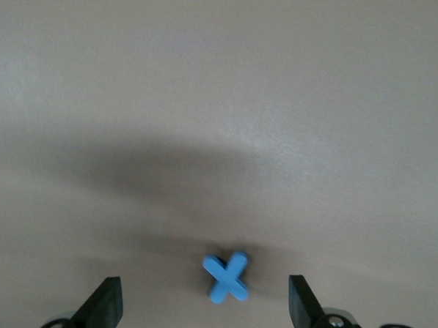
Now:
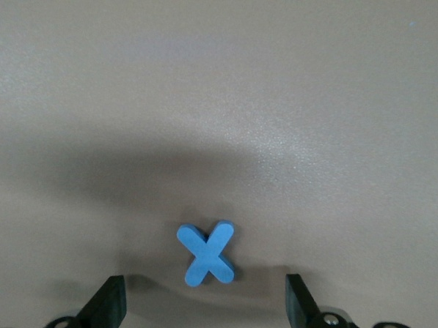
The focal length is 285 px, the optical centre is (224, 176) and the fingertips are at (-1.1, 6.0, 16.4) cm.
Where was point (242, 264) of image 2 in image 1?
[254, 284]
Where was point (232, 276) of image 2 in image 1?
[247, 294]
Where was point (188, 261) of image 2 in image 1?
[211, 283]
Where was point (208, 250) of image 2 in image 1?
[227, 275]
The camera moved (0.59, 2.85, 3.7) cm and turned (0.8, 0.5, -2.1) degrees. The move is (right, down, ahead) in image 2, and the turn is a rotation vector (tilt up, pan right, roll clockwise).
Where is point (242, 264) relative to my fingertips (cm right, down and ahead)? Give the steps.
Match in image 1: (254, 284)
Lens distortion: small
Corrected for the turn = (254, 284) rotated by (-0.8, -0.5, 2.1) degrees = (248, 289)
Parallax in y = 289 − 264 = 25 px
Pixels from centre = 289 − 176 = 113 px
Depth = (focal length × move down − pixels from centre × move ahead) ÷ parallax = (285 × 2.85 − 113 × 3.7) ÷ 25 = (812.25 − 418.1) ÷ 25 = 394.15 ÷ 25 = 15.8 cm
Right of the camera = (x − centre x) × depth ÷ focal length = (242 − 224) × 15.8 ÷ 285 = 1.0 cm
Down from the camera = (y − centre y) × depth ÷ focal length = (264 − 176) × 15.8 ÷ 285 = 4.9 cm
Offset = (right, down, depth) − fingertips = (1.0, 4.9, 15.8) − (-1.1, 6.0, 16.4) = (2.1, -1.1, -0.6) cm
Would closing now pinch that exact spot? maybe
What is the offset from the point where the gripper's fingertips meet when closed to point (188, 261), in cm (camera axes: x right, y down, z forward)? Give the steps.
Match in image 1: (211, 283)
Lens distortion: small
Corrected for the turn = (211, 283) rotated by (-0.8, -0.5, 2.1) degrees = (204, 287)
Parallax in y = 287 − 261 = 26 px
Pixels from centre = 287 − 176 = 111 px
Depth = (focal length × move down − pixels from centre × move ahead) ÷ parallax = (285 × 2.85 − 111 × 3.7) ÷ 26 = (812.25 − 410.7) ÷ 26 = 401.55 ÷ 26 = 15.4 cm
Right of the camera = (x − centre x) × depth ÷ focal length = (188 − 224) × 15.4 ÷ 285 = -1.9 cm
Down from the camera = (y − centre y) × depth ÷ focal length = (261 − 176) × 15.4 ÷ 285 = 4.6 cm
Offset = (right, down, depth) − fingertips = (-1.9, 4.6, 15.4) − (-1.1, 6.0, 16.4) = (-0.8, -1.4, -1.0) cm
Would closing now pinch that exact spot? maybe
